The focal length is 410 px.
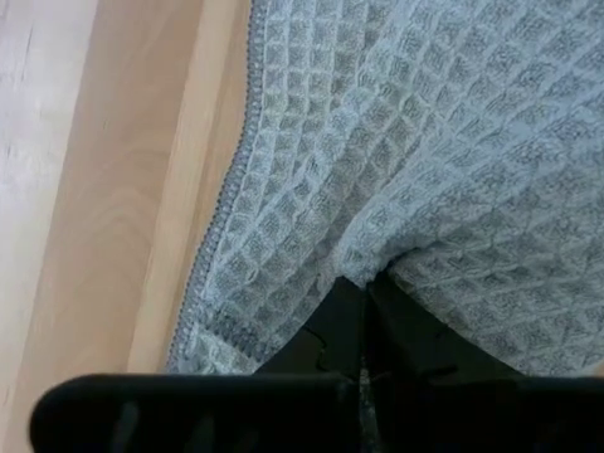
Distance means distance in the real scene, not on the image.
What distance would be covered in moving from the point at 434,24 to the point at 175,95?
0.080 meters

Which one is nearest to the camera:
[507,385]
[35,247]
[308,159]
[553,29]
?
[507,385]

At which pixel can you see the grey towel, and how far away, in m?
[397, 258], 0.097 m

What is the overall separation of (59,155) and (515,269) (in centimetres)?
14.5

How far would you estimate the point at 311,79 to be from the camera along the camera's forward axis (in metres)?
0.112

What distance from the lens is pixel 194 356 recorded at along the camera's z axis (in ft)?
0.387

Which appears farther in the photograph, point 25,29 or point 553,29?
point 25,29

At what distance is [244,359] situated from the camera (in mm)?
113

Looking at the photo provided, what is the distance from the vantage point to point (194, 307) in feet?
0.385

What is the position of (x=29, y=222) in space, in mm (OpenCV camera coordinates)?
(-95, -1, 145)

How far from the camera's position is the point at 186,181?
13.0cm

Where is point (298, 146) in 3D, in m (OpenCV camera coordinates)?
(-0.001, -0.022, 0.112)

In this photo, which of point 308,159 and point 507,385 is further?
point 308,159

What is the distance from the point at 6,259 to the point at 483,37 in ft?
0.545

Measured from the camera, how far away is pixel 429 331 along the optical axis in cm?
7.4

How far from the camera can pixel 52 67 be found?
143 mm

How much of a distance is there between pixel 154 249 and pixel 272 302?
0.153 feet

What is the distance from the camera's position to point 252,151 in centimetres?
11.7
